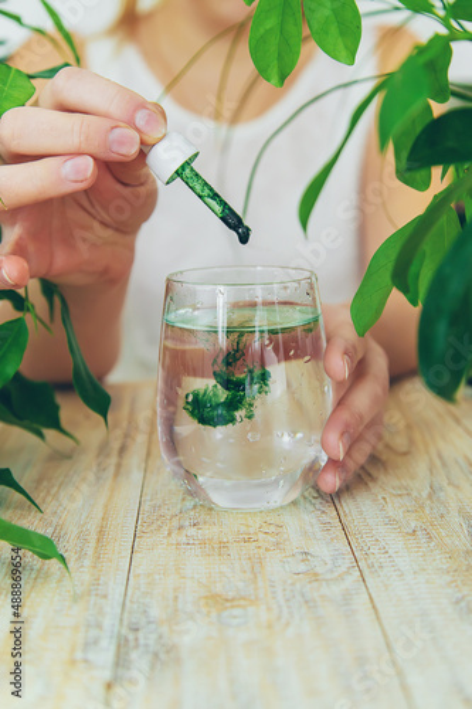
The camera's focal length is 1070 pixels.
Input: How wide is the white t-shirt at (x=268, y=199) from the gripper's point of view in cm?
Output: 39.0 centimetres
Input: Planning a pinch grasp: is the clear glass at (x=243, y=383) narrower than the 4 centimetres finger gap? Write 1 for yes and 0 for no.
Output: 0
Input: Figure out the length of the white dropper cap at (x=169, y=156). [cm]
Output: 2.0 centimetres
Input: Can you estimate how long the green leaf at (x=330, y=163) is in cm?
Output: 7.0 centimetres
